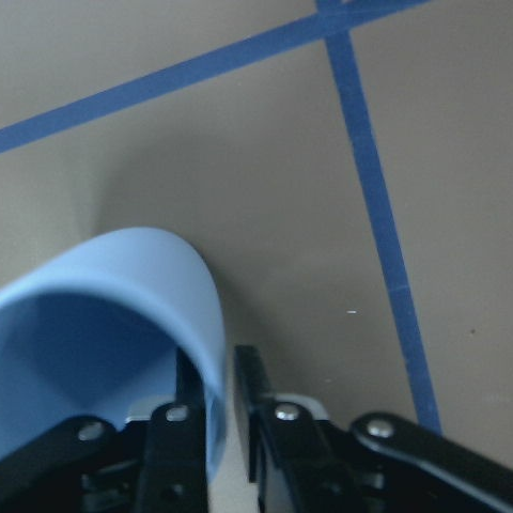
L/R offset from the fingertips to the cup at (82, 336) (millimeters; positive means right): -56
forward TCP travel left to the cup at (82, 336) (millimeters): 56
